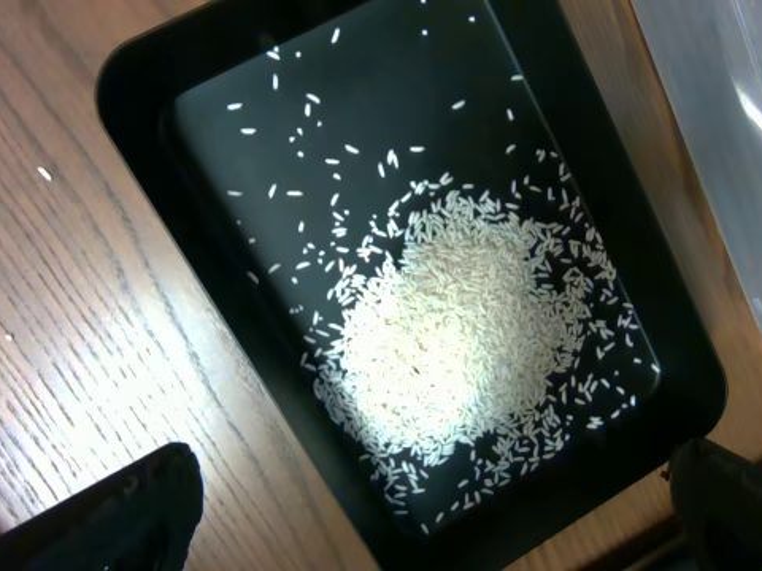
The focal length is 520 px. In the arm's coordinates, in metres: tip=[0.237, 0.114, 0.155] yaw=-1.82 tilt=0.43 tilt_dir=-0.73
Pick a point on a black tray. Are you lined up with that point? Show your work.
Black tray: at (154, 97)
Spot straight below the gripper: (362, 329)
Error right in the image ≈ -0.089 m
Error up in the image ≈ 0.103 m
Image right, in the arm's axes = (cos(yaw), sin(yaw)) = (cos(-1.82), sin(-1.82)) = (-0.247, -0.969)
Image up, in the arm's axes = (-sin(yaw), cos(yaw)) = (0.969, -0.247)
Move = error right · image right + error up · image up = -0.089 · (-0.247, -0.969) + 0.103 · (0.969, -0.247) = (0.122, 0.061) m
Goal = tip + move = (0.237, 0.114) + (0.122, 0.061) = (0.359, 0.175) m
Length of the move = √(0.122² + 0.061²) = 0.136 m
Lined up (within 0.02 m)? 0.136 ≥ 0.02, so no
